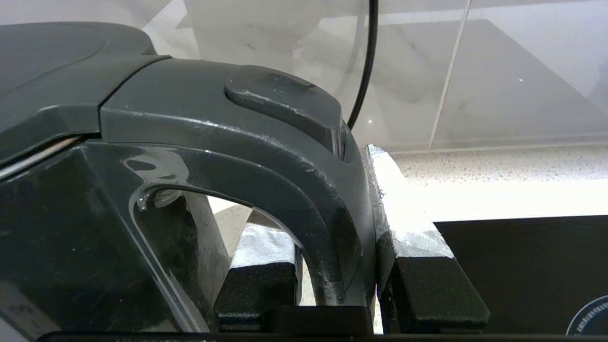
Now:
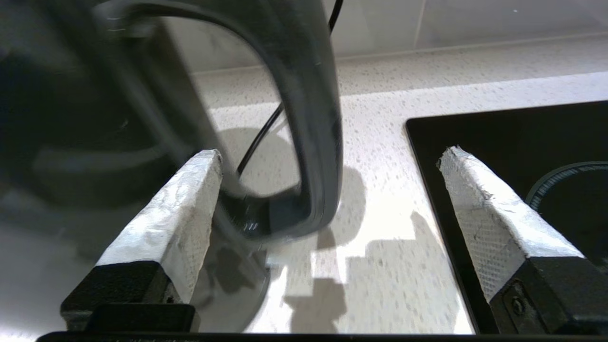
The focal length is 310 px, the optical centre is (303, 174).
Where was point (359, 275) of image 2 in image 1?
out of view
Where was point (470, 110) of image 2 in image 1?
[490, 216]
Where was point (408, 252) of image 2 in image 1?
out of view
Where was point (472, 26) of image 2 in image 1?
[490, 131]
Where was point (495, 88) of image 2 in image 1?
[514, 190]
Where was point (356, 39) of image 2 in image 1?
[370, 139]
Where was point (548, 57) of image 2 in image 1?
[569, 162]
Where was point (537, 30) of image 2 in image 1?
[556, 136]
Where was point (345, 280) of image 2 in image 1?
out of view
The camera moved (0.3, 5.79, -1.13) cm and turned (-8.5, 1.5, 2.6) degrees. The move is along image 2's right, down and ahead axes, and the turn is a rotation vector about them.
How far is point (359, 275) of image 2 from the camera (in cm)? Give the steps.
Match in image 1: out of view, so can't triangulate
Estimated depth ~ 24.8 cm
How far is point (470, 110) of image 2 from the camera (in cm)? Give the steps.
Match in image 1: (490, 216)
Lens distortion: small
Corrected for the turn = (490, 216) rotated by (8.5, -1.5, -2.6) degrees = (478, 161)
Shift in y = 161 - 110 = 51 px
Pixels from centre = 161 - 174 = -13 px
Depth = (focal length * move down - pixels from centre * move ahead) / shift = (310 * 5.79 - (-13) * (-1.13)) / 51 = (1794.9 - 14.69) / 51 = 1780.21 / 51 = 34.9 cm
